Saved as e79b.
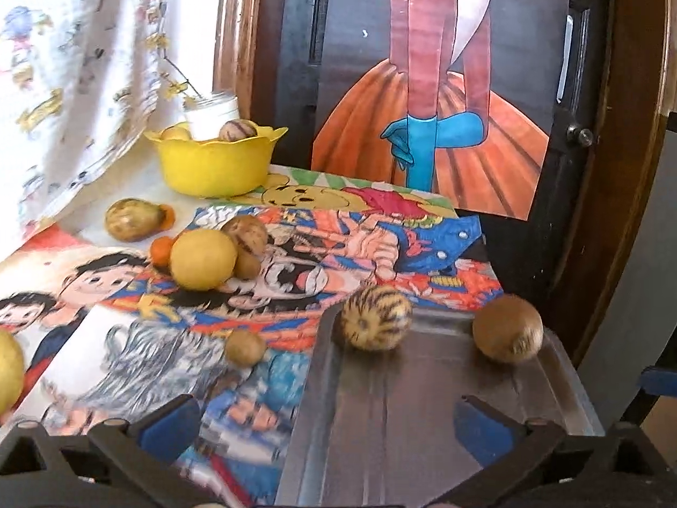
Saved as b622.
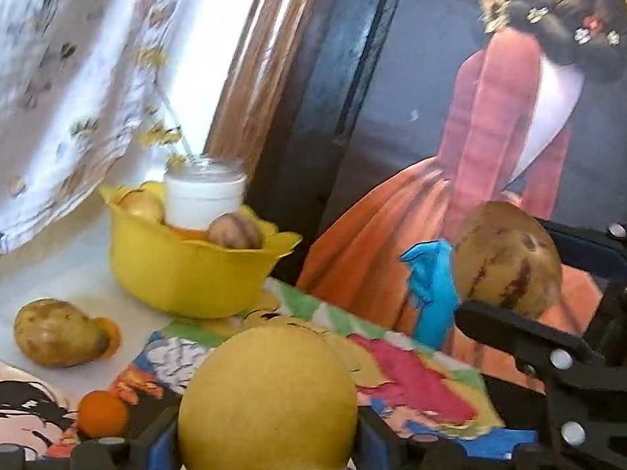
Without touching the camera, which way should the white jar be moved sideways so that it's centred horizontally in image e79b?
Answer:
right
